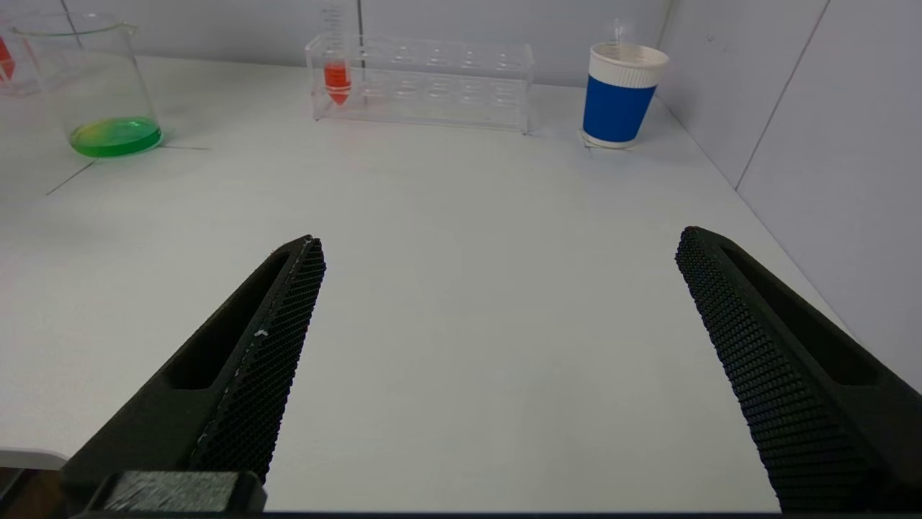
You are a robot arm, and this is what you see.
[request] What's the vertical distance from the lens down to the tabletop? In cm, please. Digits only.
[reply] 21.2
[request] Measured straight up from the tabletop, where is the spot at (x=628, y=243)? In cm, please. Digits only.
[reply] 0.0
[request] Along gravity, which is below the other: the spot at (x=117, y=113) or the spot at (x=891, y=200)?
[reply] spot at (x=117, y=113)
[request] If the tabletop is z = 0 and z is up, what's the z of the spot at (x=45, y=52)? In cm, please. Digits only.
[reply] 9.0
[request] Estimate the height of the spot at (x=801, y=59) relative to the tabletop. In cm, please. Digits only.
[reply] 12.1
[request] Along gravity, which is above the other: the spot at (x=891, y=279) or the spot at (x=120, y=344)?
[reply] spot at (x=891, y=279)
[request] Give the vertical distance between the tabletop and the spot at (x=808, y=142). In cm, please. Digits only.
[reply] 7.5
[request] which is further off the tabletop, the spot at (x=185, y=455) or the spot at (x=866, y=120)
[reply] spot at (x=185, y=455)
